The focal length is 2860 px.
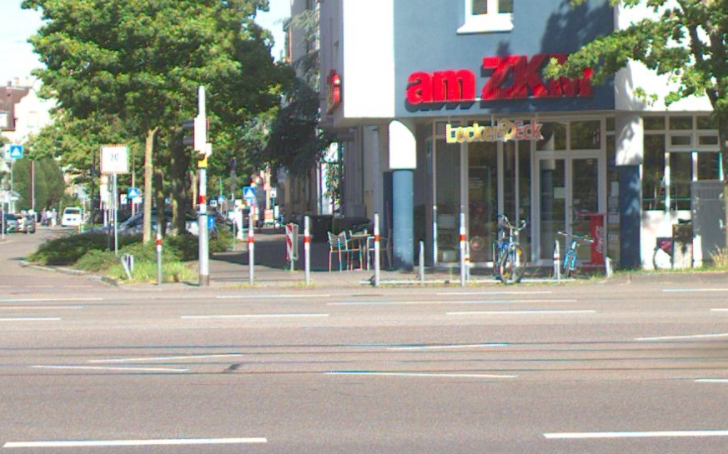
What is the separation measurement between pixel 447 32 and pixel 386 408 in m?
37.8

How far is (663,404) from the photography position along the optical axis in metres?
18.3

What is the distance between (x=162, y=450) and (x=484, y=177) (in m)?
45.8

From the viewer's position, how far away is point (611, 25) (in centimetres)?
5294

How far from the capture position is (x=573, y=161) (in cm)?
6111

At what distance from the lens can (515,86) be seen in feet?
178

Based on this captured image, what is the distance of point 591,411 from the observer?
1789 cm

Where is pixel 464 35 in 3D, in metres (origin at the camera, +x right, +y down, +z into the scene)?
(1.96, -3.70, 55.45)

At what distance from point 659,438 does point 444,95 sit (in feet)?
130

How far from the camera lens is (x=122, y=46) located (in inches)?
2708

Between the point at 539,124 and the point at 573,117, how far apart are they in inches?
101

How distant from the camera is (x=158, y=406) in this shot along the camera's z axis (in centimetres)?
1866

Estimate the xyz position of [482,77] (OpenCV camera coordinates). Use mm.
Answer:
(2283, -2865, 54922)

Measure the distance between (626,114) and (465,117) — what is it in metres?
3.66

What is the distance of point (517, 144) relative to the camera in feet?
199

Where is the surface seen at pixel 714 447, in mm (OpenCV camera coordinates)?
(1904, 1195, 15498)

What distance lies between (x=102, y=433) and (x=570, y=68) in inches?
1480

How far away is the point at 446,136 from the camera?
6668 centimetres
